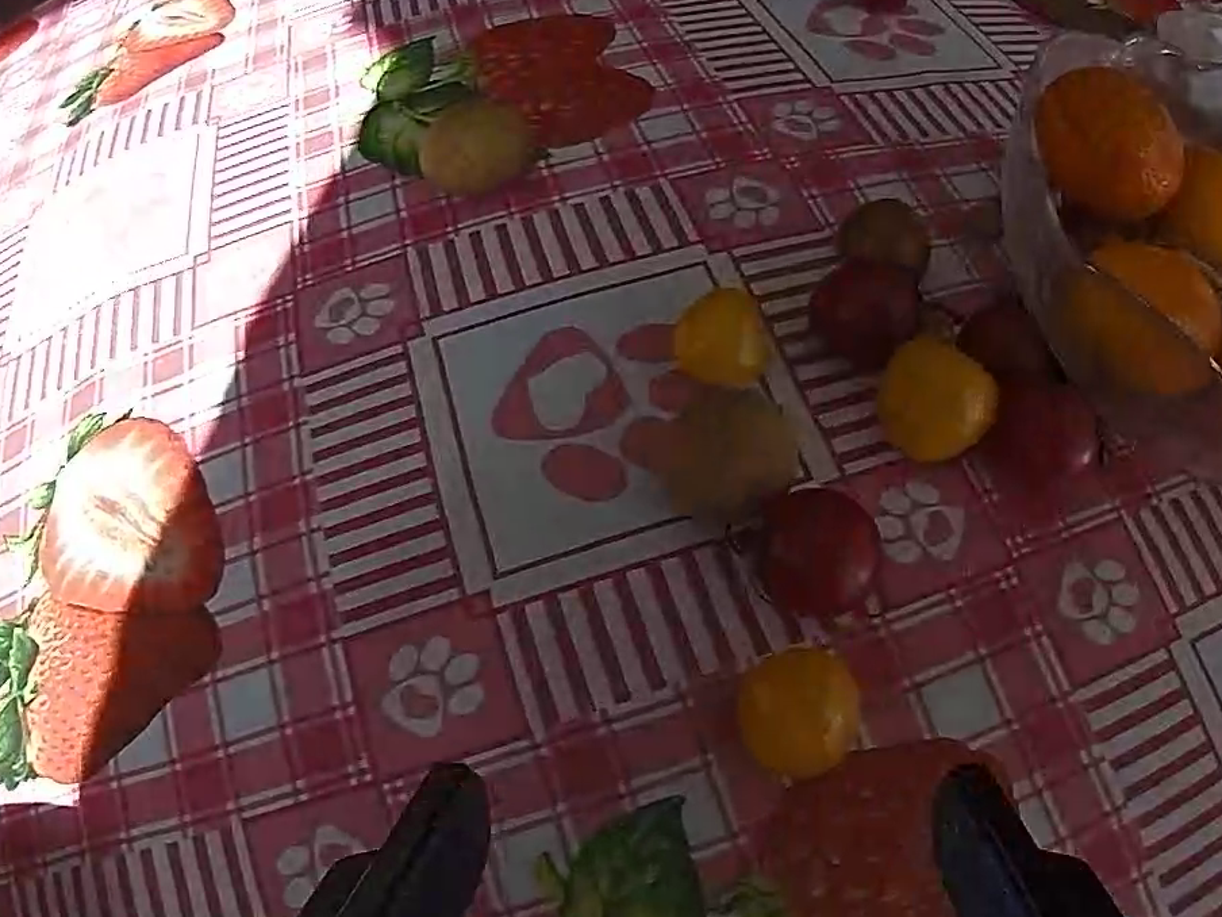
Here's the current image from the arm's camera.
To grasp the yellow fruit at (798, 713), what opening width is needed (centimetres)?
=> 2.0cm
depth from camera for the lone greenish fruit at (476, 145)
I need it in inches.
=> 6.8in
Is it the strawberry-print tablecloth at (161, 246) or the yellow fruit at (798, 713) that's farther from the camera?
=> the strawberry-print tablecloth
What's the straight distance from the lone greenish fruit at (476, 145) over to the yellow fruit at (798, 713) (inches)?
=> 5.7in
